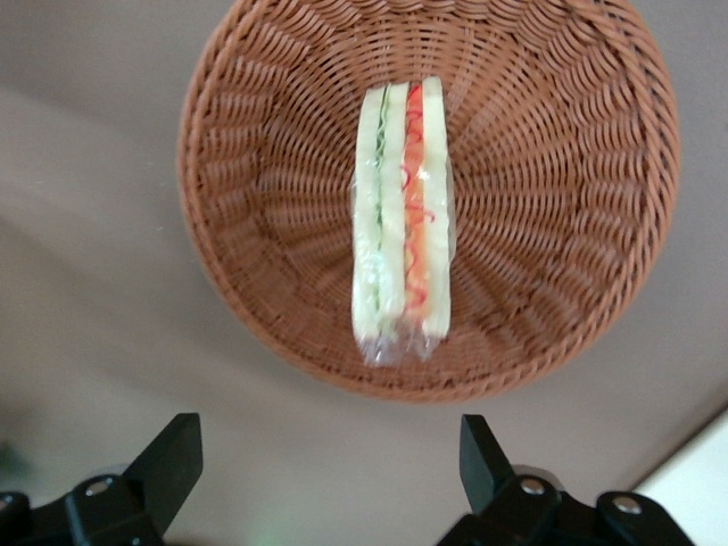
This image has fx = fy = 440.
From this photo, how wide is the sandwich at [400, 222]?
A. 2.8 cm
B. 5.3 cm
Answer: B.
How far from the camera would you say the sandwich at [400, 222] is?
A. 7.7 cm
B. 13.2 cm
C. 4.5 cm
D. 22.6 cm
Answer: D.
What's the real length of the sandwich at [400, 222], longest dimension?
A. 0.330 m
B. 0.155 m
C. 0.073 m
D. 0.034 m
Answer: B.
